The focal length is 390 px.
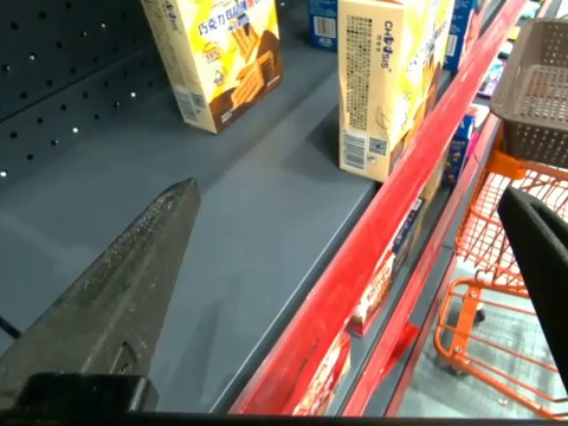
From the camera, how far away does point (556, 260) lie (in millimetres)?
90

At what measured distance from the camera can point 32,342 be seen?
0.073 meters

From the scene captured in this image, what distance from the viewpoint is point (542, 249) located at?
97 mm

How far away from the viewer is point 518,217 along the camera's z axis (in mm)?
109

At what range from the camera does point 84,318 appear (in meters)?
0.078

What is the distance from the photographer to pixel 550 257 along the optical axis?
9.3cm

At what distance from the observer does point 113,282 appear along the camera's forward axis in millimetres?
87

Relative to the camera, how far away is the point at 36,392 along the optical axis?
2.60 inches

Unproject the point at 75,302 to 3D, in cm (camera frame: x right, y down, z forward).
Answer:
(-4.2, 1.8, 8.1)

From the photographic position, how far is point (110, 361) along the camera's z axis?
0.254 feet
